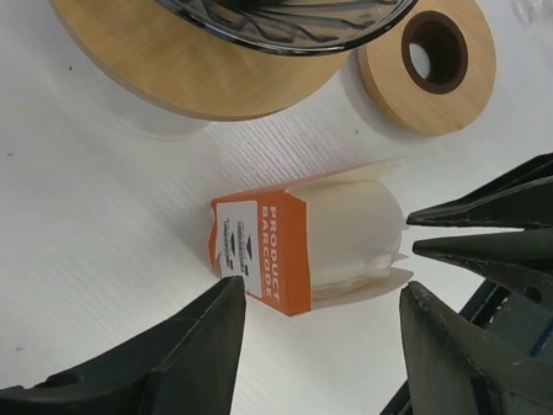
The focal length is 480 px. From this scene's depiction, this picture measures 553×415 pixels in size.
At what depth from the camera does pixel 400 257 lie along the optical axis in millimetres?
352

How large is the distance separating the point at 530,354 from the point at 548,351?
0.072ft

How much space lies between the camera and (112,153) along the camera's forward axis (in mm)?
297

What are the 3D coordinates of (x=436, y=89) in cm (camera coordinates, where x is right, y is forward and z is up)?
(11.9, 35.4, 8.8)

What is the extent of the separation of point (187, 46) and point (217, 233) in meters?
0.149

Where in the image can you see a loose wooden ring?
[427, 53]

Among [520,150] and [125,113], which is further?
[520,150]

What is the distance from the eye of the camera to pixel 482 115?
400mm

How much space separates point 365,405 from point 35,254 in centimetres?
24.9

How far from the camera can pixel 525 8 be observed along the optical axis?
421 millimetres

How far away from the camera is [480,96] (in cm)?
36.7

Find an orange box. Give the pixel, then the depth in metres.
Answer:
[267,250], 0.209 metres

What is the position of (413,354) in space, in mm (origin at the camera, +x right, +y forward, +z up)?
(36, 123, -39)

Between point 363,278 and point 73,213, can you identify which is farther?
point 73,213

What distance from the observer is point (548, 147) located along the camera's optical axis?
43.0cm

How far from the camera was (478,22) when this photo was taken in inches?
14.49

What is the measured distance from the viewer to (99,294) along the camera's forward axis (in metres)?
0.291

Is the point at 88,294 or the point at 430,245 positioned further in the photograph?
the point at 88,294

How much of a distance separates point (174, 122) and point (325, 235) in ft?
0.441
